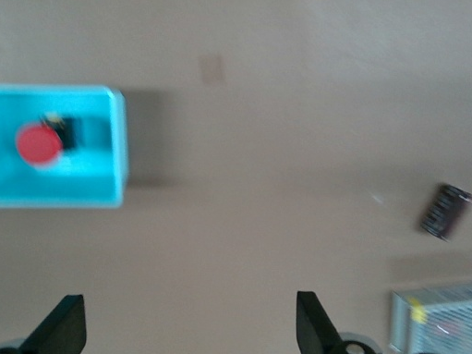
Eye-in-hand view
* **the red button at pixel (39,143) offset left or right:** Left 14.3 centimetres
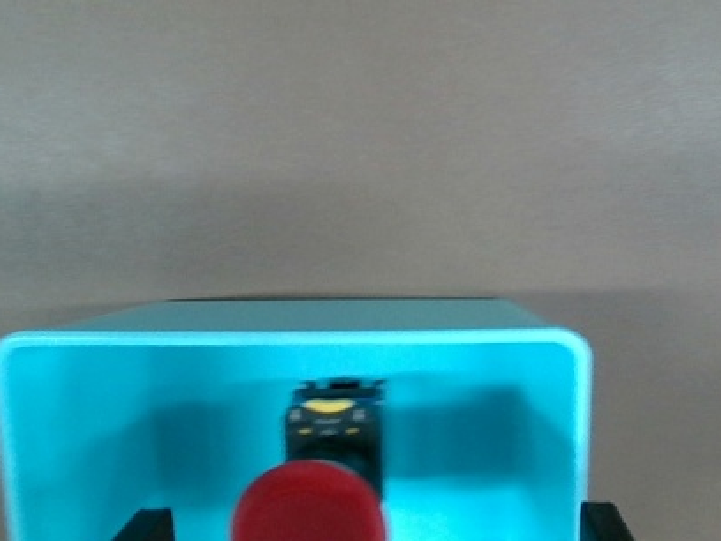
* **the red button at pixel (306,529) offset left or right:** Left 1.7 centimetres
